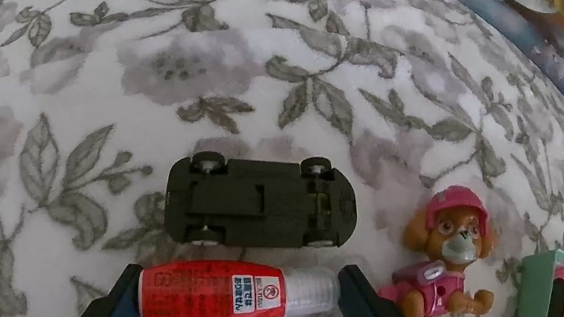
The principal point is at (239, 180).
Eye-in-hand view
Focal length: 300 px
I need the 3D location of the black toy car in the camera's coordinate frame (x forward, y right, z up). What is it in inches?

4.3, -0.1, -0.2

